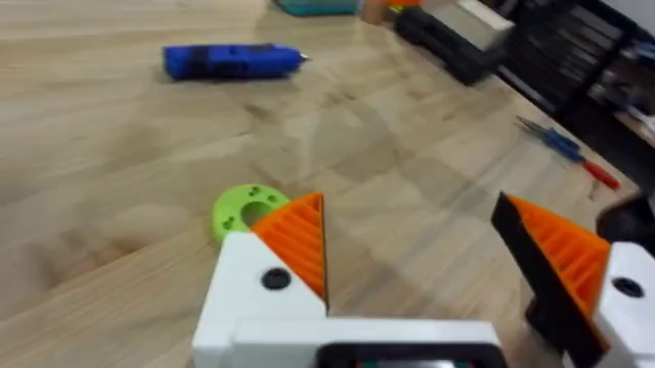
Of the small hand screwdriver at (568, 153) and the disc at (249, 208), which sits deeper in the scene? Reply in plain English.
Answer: The small hand screwdriver, by depth.
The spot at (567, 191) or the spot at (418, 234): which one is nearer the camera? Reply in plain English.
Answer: Pretty sure it's the spot at (418, 234).
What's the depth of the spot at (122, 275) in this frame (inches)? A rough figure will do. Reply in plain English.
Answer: Approximately 13 inches.
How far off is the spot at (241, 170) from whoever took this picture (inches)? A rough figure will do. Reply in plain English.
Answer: Roughly 17 inches.
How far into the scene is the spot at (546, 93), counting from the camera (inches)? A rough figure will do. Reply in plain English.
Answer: Close to 68 inches.
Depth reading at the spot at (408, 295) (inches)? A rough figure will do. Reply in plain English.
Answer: 16 inches.
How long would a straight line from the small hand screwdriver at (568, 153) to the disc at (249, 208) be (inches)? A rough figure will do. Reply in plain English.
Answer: Roughly 27 inches in a straight line.
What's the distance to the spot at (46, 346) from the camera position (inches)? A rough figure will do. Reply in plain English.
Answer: Maybe 11 inches.
